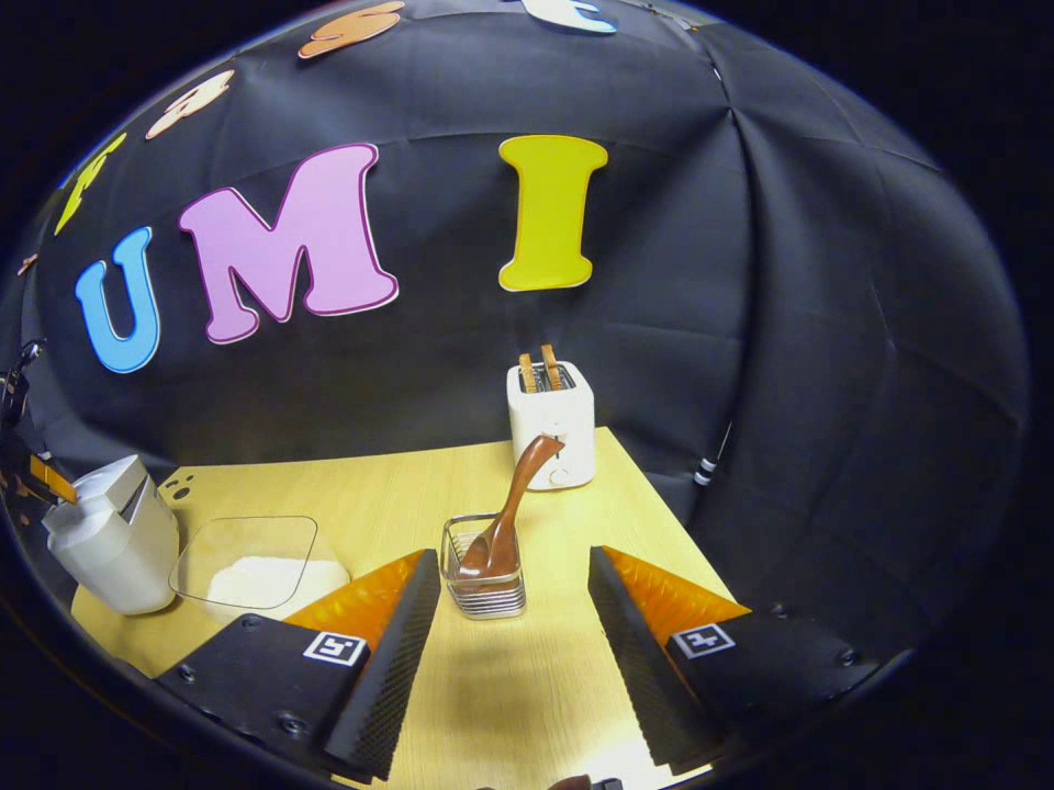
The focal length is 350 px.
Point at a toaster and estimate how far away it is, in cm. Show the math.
Position in the image: (550, 421)
Edges: (511, 429), (593, 421)
Size in pixels = √((593 - 511)² + (429 - 421)²) = 82 px
True size ≈ 11.8 cm
Depth = focal length · true size / size in pixels = 350 · 11.8 / 82 = 50.4 cm
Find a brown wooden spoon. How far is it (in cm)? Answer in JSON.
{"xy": [512, 504], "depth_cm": 33.8}
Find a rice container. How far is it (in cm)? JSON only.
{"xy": [255, 566], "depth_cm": 36.9}
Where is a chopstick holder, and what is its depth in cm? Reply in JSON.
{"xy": [482, 588], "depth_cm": 29.5}
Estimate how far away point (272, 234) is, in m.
0.392
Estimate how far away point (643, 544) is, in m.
0.395
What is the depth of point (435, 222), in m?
0.450
